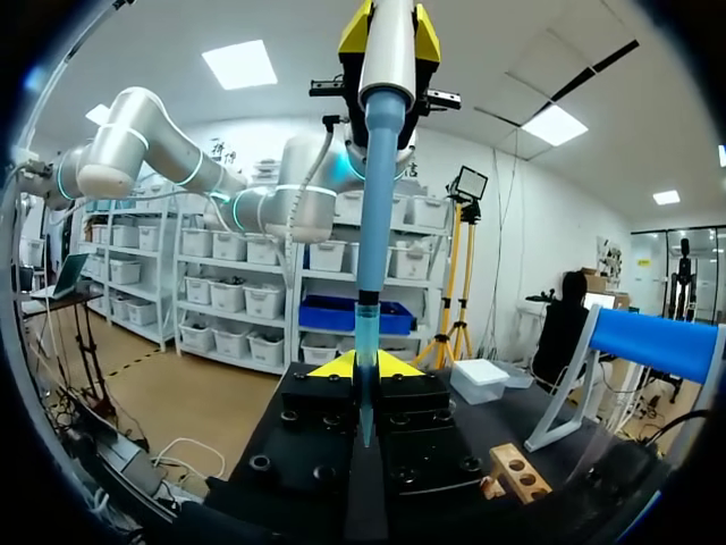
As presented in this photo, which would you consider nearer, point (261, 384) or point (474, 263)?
point (261, 384)

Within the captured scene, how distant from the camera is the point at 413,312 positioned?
92.75 inches

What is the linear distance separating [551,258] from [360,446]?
334.3 centimetres

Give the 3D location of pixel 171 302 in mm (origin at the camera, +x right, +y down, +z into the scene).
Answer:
(-2032, 390, 1852)

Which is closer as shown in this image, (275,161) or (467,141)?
(275,161)

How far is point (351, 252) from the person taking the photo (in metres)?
1.879

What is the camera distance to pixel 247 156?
2.188 metres

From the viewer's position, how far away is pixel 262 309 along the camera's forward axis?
1708 mm

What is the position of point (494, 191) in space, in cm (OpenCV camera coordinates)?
(147.1, -85.7, 241.6)

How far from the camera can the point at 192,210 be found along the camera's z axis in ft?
5.451

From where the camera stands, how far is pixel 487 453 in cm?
27.3

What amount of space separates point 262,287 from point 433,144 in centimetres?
226.3

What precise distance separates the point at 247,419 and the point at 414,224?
1.858m

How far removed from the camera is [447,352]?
169.4 centimetres

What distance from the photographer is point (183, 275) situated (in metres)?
2.006

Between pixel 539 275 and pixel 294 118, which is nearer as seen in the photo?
pixel 294 118

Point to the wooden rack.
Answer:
(516,470)

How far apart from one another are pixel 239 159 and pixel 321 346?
2.125 meters
